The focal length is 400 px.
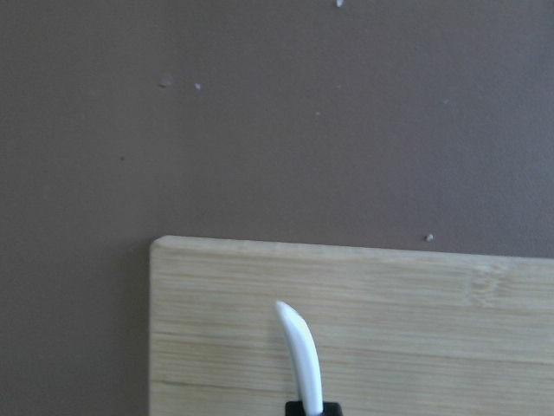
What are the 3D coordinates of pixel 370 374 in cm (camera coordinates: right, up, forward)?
(4.1, -7.4, 17.5)

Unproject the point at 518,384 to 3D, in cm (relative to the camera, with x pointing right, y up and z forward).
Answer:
(10.3, -7.6, 17.1)

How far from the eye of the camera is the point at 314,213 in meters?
0.187

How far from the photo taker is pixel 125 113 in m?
0.188

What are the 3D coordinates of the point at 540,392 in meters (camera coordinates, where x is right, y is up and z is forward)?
(0.113, -0.080, 0.171)

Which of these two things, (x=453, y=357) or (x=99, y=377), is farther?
(x=99, y=377)

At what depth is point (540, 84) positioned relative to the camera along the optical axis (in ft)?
0.571

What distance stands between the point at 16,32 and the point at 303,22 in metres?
0.134

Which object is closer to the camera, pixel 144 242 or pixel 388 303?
pixel 388 303

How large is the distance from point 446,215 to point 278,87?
3.79 inches

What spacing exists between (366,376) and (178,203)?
116 millimetres

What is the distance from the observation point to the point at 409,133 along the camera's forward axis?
0.591ft

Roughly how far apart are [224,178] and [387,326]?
98 mm

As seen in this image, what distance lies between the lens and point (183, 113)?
186 millimetres

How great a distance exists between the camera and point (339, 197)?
18.5 centimetres

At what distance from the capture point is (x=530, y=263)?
0.167 meters

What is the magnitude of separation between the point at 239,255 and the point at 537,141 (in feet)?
0.461

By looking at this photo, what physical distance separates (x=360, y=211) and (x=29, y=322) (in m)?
0.175

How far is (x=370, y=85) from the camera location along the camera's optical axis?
0.179 meters

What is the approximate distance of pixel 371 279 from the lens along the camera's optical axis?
171 mm
